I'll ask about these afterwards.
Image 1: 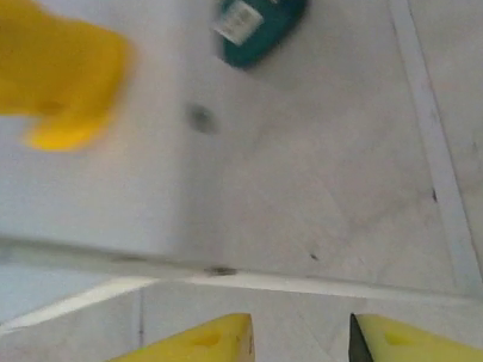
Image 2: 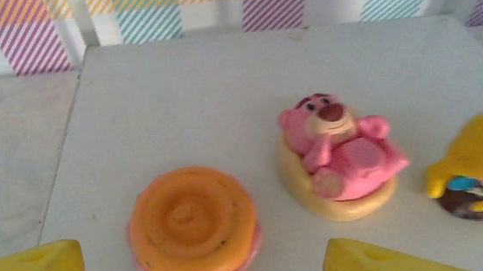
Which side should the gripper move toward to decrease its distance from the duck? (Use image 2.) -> right
